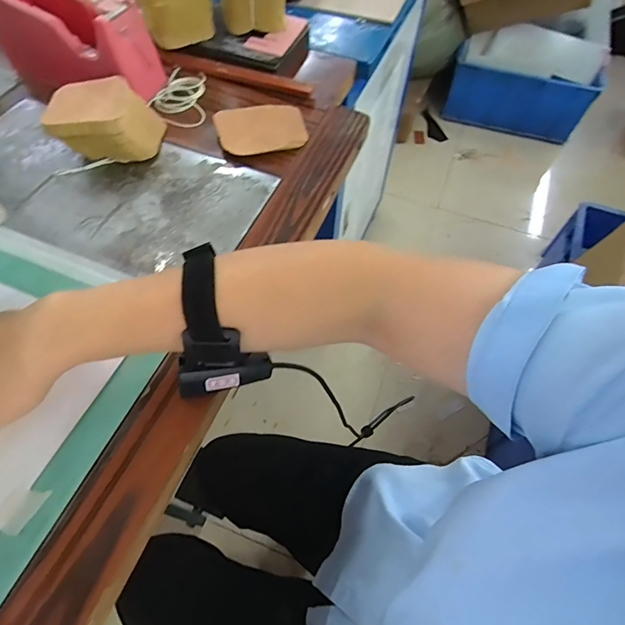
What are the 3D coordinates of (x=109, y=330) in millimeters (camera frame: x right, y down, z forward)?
(-124, 11, 252)

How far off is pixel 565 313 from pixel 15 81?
0.672 meters

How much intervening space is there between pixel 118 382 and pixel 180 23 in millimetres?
449

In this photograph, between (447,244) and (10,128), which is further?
(447,244)

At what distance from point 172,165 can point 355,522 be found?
1.507 feet

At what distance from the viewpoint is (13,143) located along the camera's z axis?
0.465 m

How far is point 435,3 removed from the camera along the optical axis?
1393 mm

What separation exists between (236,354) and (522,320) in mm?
170

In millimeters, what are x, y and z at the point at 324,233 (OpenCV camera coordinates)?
(24, -151, 782)

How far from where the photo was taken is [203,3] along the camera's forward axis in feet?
1.675

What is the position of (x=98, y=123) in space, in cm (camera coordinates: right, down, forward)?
(-21.0, -18.5, 40.4)

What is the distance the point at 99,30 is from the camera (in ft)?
1.433

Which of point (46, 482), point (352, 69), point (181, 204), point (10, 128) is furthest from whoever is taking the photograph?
point (352, 69)

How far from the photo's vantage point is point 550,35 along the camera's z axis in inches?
75.53

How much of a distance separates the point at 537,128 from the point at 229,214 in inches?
87.39

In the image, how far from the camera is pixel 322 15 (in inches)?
24.25

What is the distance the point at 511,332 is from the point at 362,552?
1.125 ft

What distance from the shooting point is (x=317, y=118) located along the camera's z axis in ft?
1.655

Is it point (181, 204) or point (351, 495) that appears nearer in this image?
point (181, 204)

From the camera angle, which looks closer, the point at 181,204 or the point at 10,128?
the point at 181,204

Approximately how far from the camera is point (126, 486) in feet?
0.940

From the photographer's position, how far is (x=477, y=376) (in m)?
0.233

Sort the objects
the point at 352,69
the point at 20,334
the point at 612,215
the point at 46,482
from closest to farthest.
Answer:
the point at 20,334, the point at 46,482, the point at 352,69, the point at 612,215
